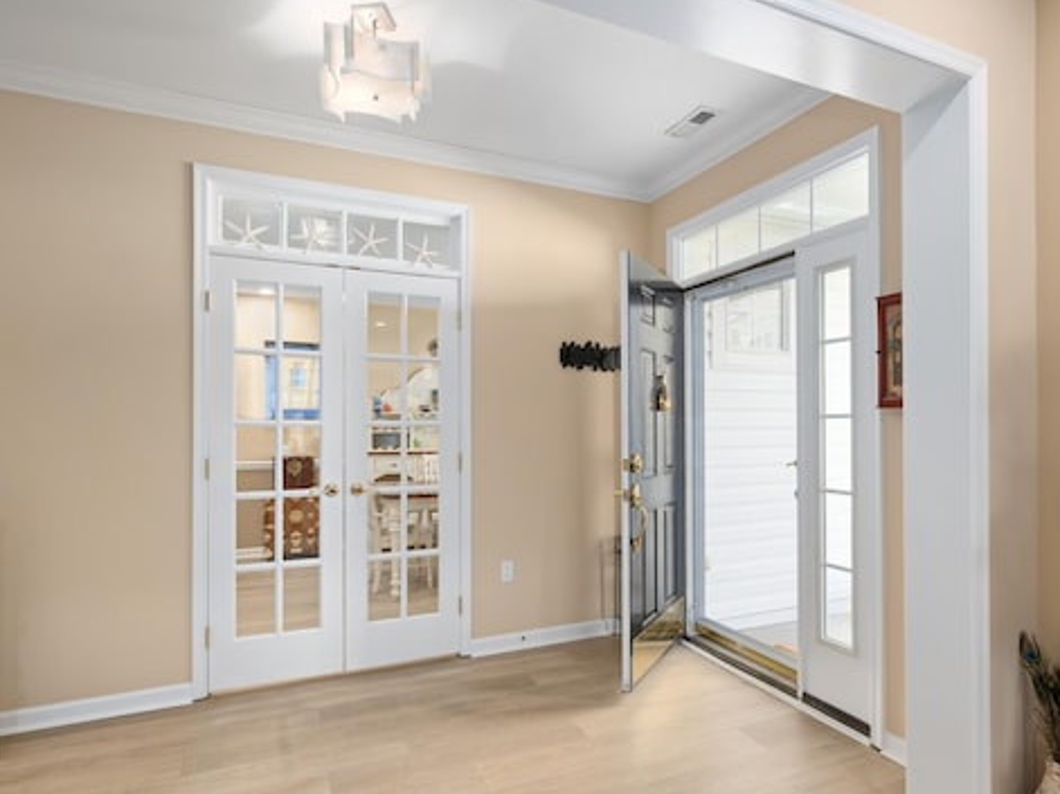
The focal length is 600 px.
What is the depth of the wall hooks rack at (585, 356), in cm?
369.1
